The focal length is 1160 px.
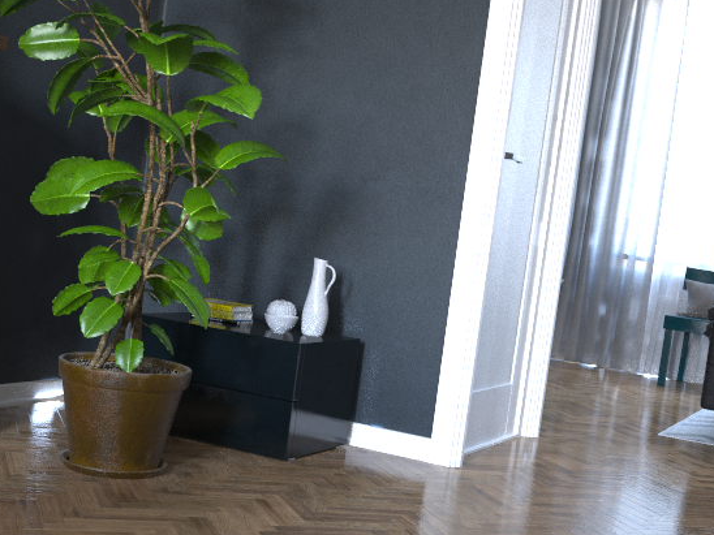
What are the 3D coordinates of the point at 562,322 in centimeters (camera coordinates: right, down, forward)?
(150, 40, 848)

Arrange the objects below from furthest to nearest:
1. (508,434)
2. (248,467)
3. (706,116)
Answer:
(706,116)
(508,434)
(248,467)

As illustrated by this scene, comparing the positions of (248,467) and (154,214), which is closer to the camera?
(154,214)

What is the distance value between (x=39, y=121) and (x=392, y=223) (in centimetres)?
128

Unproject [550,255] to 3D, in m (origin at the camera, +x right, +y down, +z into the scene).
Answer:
(0.80, -0.05, 4.80)

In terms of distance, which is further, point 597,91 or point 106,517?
point 597,91

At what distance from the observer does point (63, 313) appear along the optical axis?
130 inches

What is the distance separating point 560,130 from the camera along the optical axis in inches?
187

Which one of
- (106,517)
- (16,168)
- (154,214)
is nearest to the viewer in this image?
(106,517)

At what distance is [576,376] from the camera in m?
7.48

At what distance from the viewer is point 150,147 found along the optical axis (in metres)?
3.26

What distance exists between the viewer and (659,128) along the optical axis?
27.1ft

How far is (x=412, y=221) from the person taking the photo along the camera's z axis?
4086 millimetres

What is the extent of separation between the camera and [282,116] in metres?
4.32

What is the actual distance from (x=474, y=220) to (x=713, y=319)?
222cm

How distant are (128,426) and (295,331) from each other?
3.26 ft

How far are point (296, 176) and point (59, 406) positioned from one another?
3.95 ft

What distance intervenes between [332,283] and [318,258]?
320 millimetres

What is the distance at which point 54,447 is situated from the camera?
137 inches

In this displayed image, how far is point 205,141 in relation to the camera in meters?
3.38

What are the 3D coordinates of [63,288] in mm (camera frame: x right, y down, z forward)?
(-1078, 77, 4227)

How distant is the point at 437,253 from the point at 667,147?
182 inches

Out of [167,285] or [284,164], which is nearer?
[167,285]
